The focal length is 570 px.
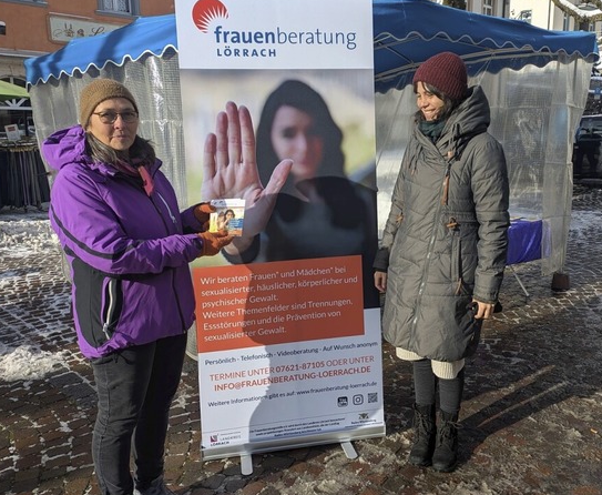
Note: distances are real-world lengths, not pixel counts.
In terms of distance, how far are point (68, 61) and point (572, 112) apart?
15.8 ft

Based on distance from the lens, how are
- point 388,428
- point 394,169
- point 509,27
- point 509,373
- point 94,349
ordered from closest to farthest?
1. point 94,349
2. point 388,428
3. point 509,373
4. point 509,27
5. point 394,169

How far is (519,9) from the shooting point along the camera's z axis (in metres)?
43.0

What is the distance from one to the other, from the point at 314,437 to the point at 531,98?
14.9ft

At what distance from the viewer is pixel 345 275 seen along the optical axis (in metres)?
3.07

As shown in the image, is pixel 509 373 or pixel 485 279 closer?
pixel 485 279

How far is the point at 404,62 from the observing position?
551 centimetres

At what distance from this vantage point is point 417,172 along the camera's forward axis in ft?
8.99

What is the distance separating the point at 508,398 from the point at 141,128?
3.17 meters

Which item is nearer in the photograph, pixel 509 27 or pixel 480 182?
pixel 480 182

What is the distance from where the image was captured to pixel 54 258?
8.05 meters

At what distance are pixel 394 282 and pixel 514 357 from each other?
2.02 m

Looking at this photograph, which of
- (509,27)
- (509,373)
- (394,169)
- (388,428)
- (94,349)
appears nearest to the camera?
(94,349)

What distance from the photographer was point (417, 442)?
118 inches

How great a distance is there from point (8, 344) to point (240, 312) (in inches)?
112

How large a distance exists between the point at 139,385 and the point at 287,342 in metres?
0.95

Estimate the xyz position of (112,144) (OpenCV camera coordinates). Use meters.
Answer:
(-0.71, -0.39, 2.15)

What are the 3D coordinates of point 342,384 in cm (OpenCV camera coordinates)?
(23, 75, 312)

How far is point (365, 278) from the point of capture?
3.10 metres

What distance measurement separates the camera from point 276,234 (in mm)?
2951

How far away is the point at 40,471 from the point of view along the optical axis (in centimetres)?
301

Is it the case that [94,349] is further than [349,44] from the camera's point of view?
No

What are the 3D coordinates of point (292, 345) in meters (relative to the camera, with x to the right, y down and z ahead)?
(-0.05, 0.52, 3.03)
